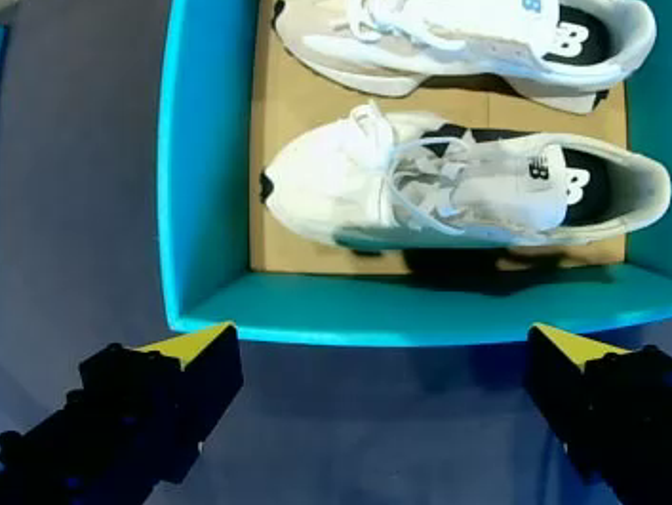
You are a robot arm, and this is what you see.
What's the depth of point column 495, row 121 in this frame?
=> The camera is 309 mm from point column 495, row 121.
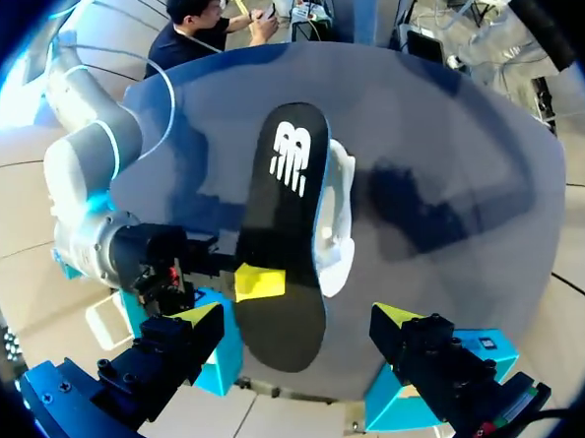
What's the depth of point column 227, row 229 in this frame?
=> The camera is 471 mm from point column 227, row 229.
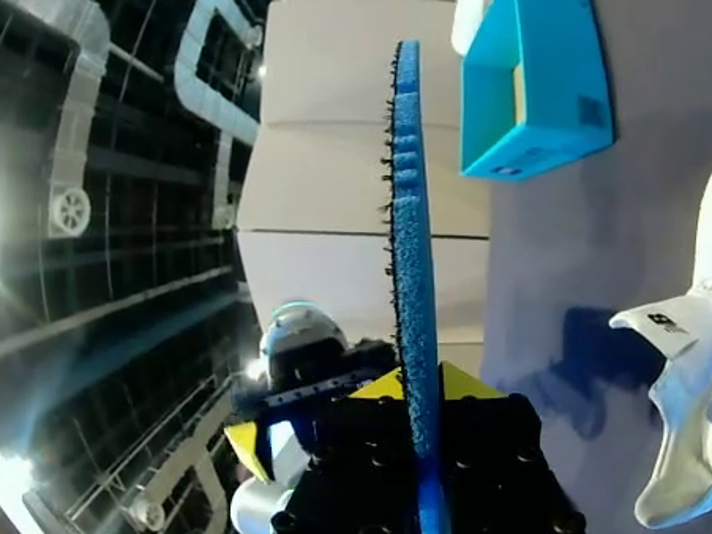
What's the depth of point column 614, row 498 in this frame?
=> The camera is 262 mm from point column 614, row 498.
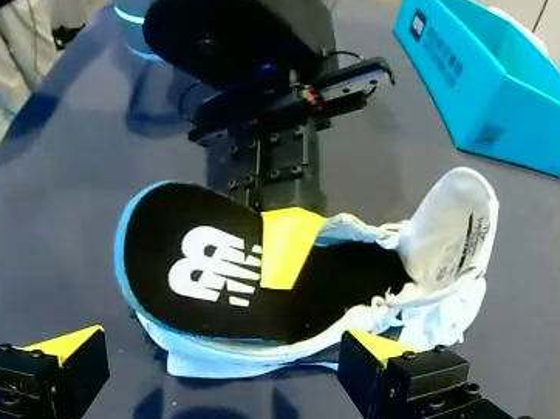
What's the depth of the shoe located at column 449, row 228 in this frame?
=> The camera is 164 mm from the shoe located at column 449, row 228.
